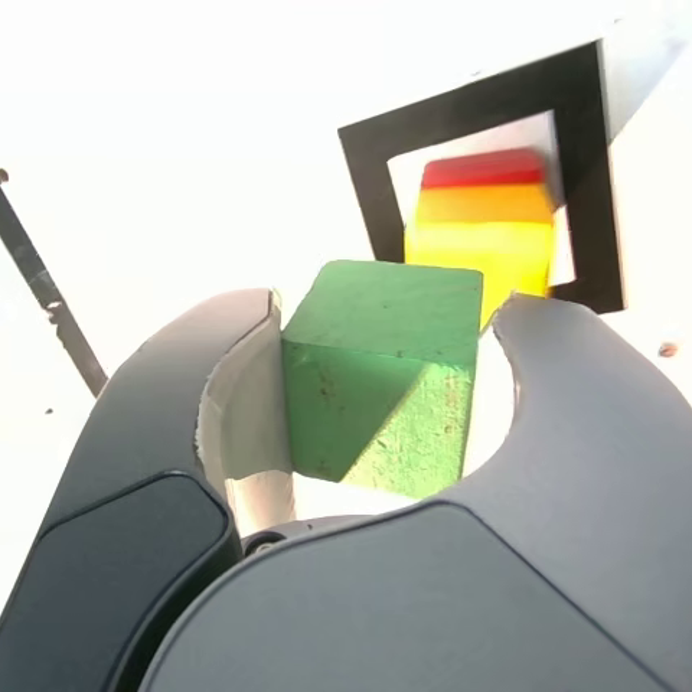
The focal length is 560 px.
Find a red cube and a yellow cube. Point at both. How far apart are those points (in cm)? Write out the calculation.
Red cube: at (486, 170), depth ~ 19.3 cm
Yellow cube: at (486, 241), depth ~ 16.6 cm
Offset across the image ~ 3.1 cm
Depth offset = 19.3 - 16.6 = 2.7 cm
Total distance = sqrt(offset across the image**2 + depth offset**2) = sqrt(3.1**2 + 2.7**2) = 4.1 cm
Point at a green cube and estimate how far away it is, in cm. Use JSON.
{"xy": [385, 366], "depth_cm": 10.4}
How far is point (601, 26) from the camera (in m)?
0.191
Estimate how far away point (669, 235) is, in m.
0.218
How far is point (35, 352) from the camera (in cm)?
33.8
